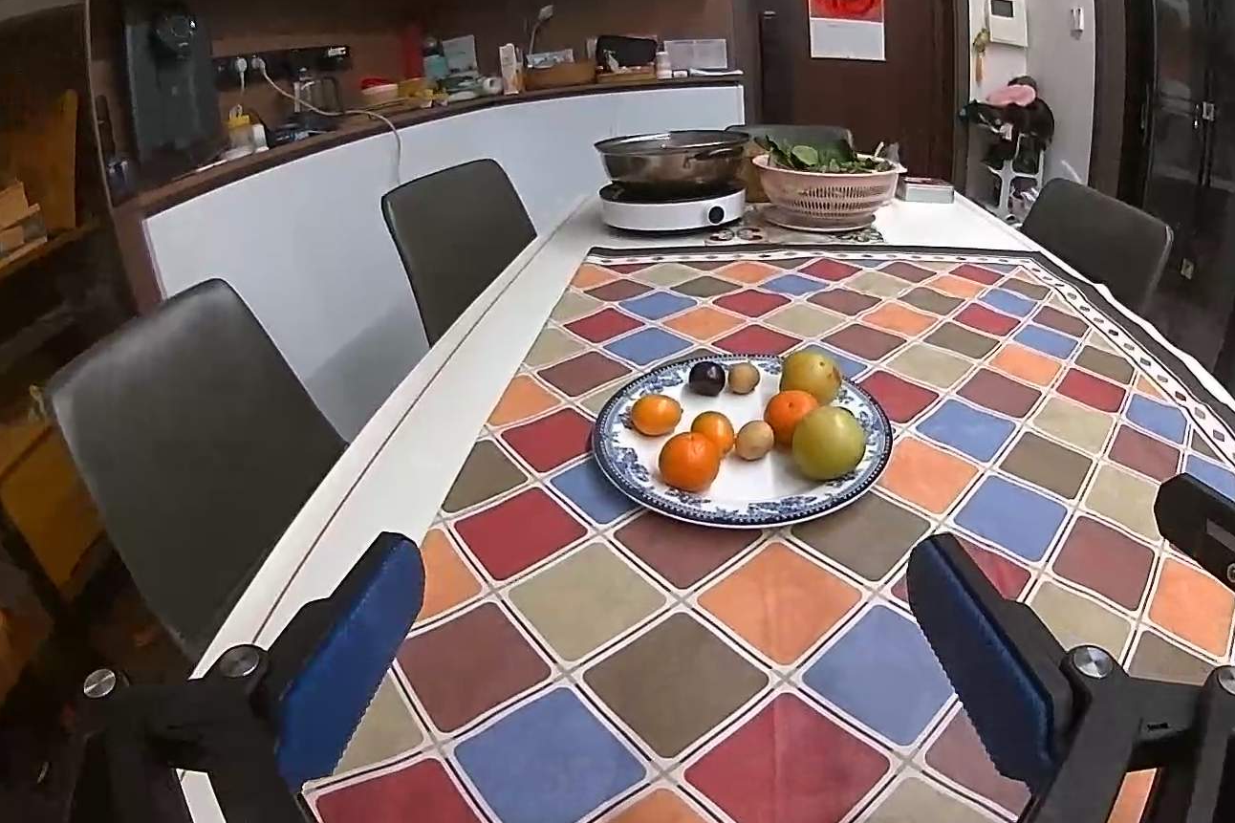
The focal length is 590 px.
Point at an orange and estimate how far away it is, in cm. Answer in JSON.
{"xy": [690, 457], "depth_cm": 37.0}
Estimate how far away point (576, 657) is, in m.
0.274
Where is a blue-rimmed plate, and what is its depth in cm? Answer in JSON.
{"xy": [765, 491], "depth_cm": 37.7}
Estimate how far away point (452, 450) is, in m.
0.443
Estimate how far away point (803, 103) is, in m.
2.276
